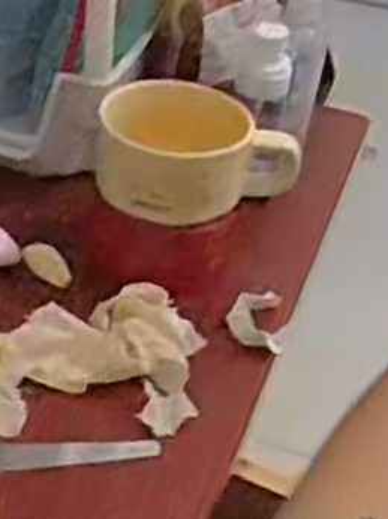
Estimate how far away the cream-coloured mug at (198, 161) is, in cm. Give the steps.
Edges: (95, 152), (302, 152)
Physical span ~ 11.8 cm
Span in the image = 302 - 95 = 207 px
Focal length ~ 1030 px
Depth = focal length * physical span / span in the image = 1030 * 11.8 / 207 = 58.7 cm
